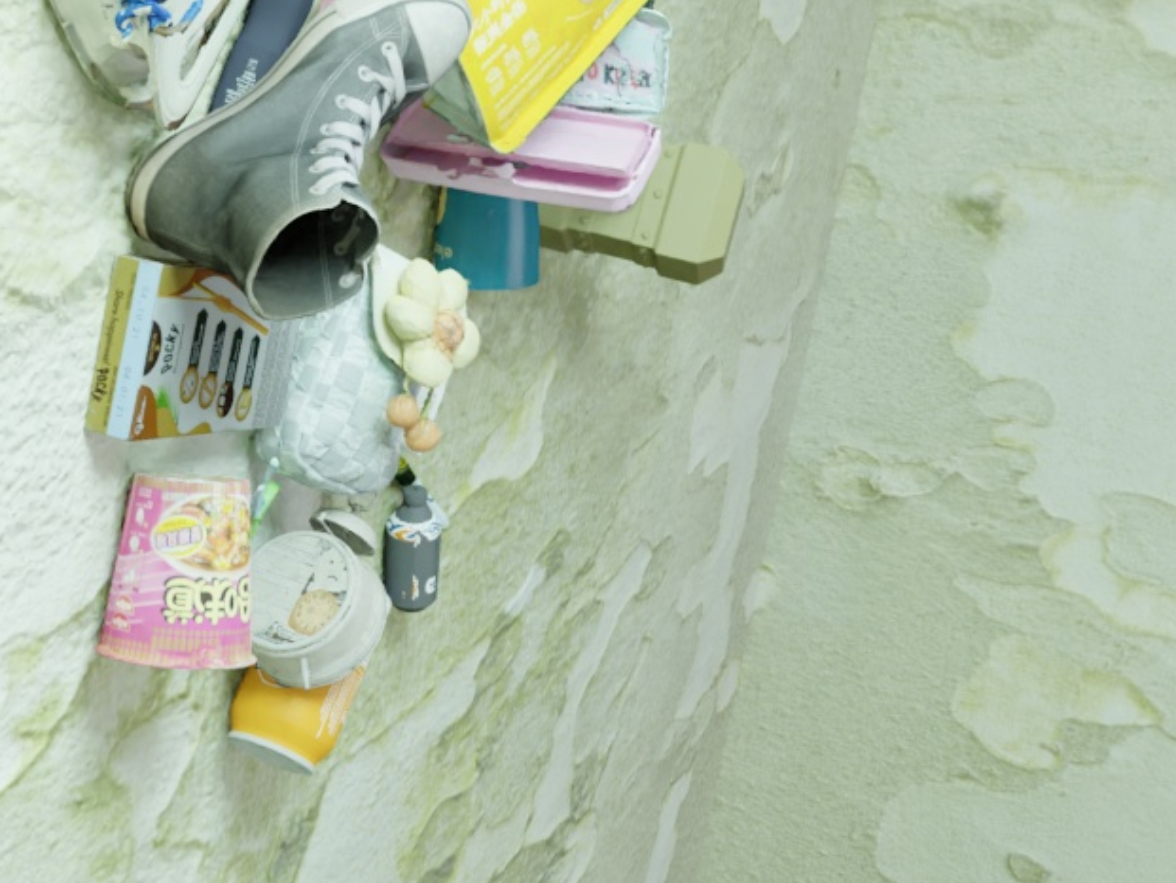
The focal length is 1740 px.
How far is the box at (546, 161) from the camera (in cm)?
123.0
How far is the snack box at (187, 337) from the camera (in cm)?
105.8
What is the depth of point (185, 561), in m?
0.994
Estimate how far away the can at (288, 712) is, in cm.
125.2
